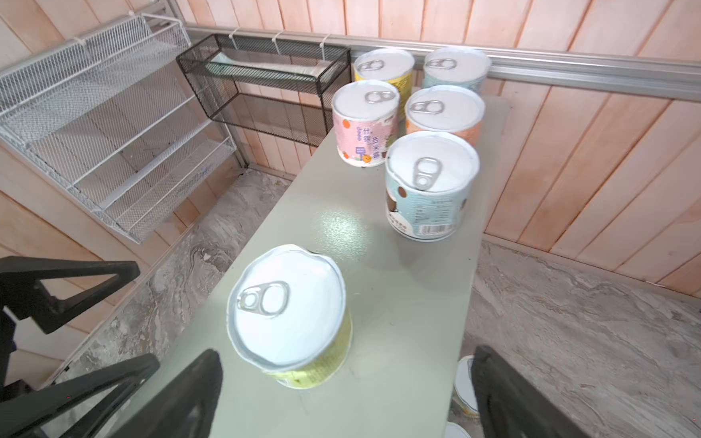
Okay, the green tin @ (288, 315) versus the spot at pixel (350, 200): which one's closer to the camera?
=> Comparing how far the green tin @ (288, 315) and the spot at pixel (350, 200) are from the camera, the nearer is the green tin @ (288, 315).
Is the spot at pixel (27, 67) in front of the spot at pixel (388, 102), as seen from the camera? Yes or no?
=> no
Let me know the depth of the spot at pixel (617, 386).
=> The camera is separated from the spot at pixel (617, 386) by 47.0 cm.
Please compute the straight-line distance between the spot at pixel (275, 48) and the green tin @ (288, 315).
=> The estimated distance from the green tin @ (288, 315) to the spot at pixel (275, 48) is 52.4 cm.
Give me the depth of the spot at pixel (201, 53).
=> From the lens, the spot at pixel (201, 53) is about 53.3 cm away.
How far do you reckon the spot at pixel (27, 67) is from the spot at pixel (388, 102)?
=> Taking depth into account, the spot at pixel (27, 67) and the spot at pixel (388, 102) are 60.4 cm apart.
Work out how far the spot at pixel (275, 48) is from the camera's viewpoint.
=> From the viewpoint of this photo, the spot at pixel (275, 48) is 51.5 cm away.
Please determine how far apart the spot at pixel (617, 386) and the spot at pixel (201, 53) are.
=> Going straight from the spot at pixel (617, 386) to the spot at pixel (201, 53) covers 95.5 cm.
